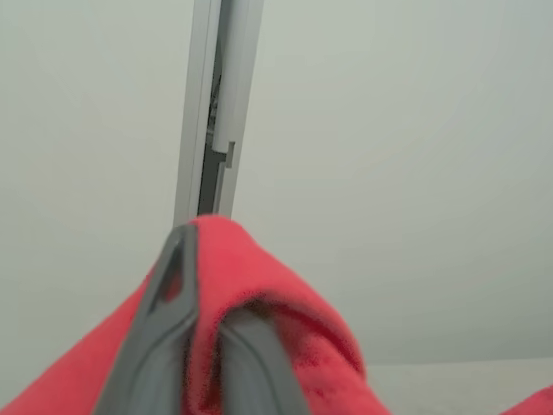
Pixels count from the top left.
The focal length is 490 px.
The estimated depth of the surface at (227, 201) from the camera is 623mm.
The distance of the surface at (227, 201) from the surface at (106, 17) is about 258mm.
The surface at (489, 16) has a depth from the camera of 670mm.
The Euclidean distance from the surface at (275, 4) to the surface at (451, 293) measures 527mm.
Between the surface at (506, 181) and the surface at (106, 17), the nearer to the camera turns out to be the surface at (106, 17).
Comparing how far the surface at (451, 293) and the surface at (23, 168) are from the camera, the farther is the surface at (451, 293).
